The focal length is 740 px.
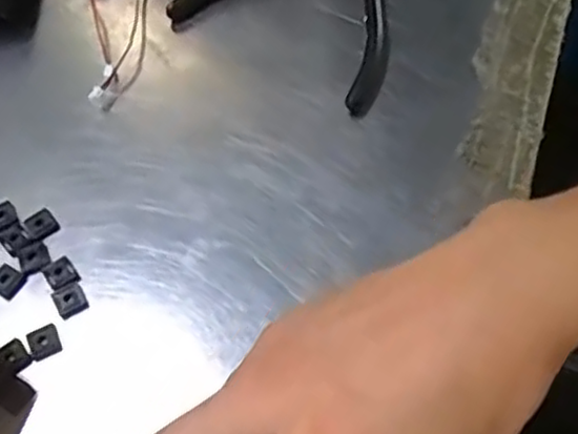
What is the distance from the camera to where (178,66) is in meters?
0.418

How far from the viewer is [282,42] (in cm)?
42.1

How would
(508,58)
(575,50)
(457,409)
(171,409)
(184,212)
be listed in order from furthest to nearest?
(575,50) > (508,58) > (184,212) > (171,409) > (457,409)

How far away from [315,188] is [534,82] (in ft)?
0.441

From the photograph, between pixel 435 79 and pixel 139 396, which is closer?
pixel 139 396

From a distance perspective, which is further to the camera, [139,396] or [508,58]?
[508,58]

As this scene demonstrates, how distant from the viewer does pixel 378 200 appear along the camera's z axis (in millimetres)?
360

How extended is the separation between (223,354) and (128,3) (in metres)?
0.238

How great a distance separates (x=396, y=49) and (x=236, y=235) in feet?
0.487

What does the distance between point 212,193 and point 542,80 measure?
187 mm

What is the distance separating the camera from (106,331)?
1.116 ft

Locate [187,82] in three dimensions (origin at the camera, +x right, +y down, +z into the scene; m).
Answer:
(-0.056, -0.074, 0.411)

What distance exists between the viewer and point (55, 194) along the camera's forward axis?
37.7 centimetres

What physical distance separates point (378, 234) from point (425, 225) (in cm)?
2.3

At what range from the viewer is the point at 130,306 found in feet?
1.128

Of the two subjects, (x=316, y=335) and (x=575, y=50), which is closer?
(x=316, y=335)

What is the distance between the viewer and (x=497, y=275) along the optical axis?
219 millimetres

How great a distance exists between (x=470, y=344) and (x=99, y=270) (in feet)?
0.659

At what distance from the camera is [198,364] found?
13.01 inches

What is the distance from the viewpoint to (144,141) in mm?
393

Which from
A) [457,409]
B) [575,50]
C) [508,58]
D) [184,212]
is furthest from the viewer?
[575,50]

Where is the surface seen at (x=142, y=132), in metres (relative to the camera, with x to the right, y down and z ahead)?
(-0.078, -0.045, 0.396)

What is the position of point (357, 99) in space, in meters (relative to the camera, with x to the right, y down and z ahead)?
(0.037, -0.063, 0.392)
